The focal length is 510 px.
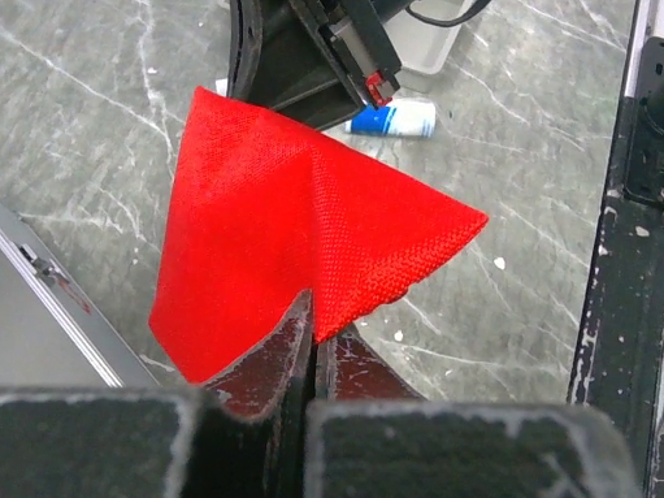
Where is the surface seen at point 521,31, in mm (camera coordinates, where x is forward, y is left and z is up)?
(527, -201, 229)

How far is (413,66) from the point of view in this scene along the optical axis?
1.545 feet

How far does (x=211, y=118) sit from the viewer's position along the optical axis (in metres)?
0.220

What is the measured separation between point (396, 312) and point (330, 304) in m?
0.305

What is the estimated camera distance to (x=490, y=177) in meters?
0.455

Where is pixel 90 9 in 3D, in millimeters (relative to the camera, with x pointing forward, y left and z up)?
(552, 262, 260)

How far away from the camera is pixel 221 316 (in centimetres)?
21.0

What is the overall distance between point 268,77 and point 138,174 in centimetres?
26.9

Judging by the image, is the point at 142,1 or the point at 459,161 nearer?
the point at 459,161

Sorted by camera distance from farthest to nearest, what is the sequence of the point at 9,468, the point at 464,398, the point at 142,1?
the point at 142,1, the point at 464,398, the point at 9,468

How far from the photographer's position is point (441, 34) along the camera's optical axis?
526 millimetres

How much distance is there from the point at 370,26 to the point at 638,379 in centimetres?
33.5

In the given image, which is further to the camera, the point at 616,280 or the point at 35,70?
the point at 35,70

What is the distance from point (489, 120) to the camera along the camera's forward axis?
0.481 m

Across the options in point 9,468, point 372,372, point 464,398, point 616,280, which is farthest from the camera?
point 616,280

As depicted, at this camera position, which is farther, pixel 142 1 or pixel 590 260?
pixel 142 1

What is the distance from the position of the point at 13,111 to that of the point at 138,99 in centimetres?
12.1

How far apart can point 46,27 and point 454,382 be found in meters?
0.544

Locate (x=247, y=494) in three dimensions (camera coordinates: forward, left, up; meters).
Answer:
(0.054, 0.009, -0.026)

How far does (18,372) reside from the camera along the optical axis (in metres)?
0.391

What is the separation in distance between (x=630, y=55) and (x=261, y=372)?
0.574 metres

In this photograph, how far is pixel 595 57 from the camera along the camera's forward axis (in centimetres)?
51.1

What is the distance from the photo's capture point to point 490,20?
535mm
